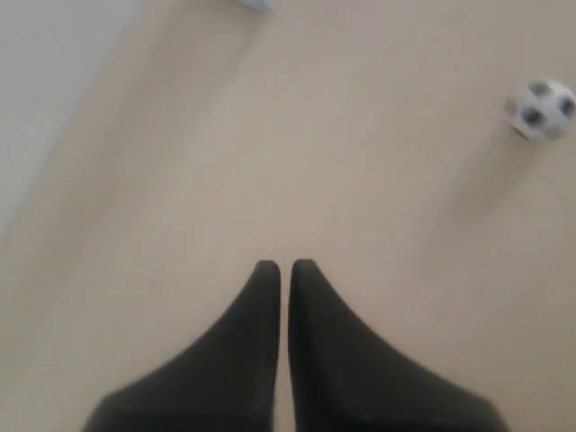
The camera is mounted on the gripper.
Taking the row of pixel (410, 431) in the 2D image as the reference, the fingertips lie above it.
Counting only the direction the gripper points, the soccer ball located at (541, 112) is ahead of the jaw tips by 143 millimetres.
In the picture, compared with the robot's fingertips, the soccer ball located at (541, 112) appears higher.
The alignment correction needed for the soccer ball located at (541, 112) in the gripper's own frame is 137 millimetres to the right and 29 millimetres up.
